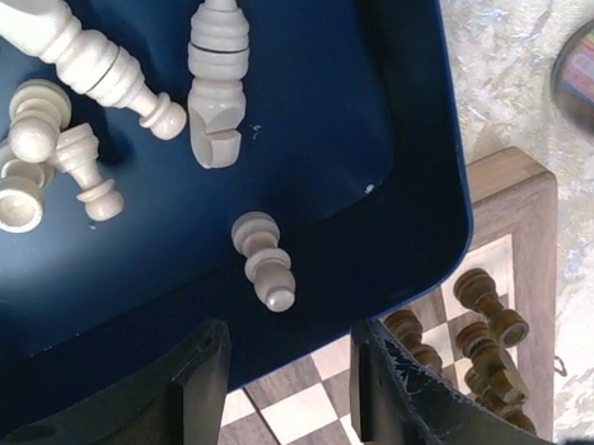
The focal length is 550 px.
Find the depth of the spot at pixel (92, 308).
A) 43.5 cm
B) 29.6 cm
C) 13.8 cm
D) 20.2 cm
D)
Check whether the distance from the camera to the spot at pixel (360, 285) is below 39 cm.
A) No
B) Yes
B)
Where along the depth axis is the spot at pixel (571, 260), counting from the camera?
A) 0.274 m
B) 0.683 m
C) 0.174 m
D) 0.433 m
A)
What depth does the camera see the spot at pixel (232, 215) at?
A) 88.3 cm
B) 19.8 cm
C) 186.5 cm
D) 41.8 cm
B)
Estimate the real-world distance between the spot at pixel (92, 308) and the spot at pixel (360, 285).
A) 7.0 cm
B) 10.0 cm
B)
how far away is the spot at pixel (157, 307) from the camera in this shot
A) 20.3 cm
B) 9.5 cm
A)
